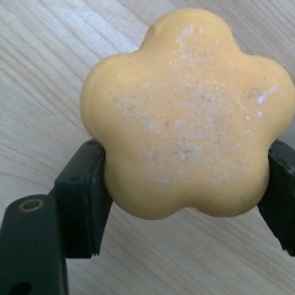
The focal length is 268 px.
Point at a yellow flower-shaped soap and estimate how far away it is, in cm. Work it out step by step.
Pixel: (187, 113)
Edges: (104, 60), (265, 187)
Size in the image = sqrt((265 - 104)^2 + (187 - 60)^2) = 205 px
True size: about 5.8 cm
Depth = focal length * true size / size in the image = 268 * 5.8 / 205 = 7.6 cm
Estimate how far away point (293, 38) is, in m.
0.156
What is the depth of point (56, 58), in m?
0.137
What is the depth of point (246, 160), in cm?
7.4
